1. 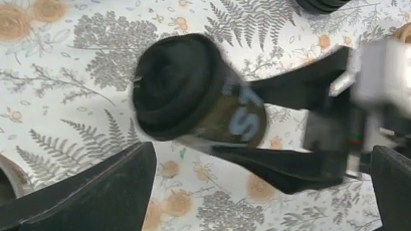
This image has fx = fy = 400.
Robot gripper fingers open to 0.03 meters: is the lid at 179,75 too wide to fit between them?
yes
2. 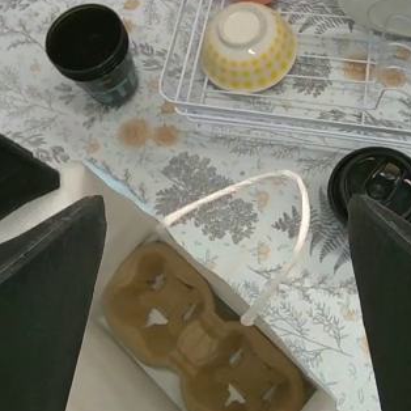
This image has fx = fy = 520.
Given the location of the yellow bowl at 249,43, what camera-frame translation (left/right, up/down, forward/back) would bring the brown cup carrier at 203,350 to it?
0.047 meters to the right / 0.305 meters up / 0.103 meters forward
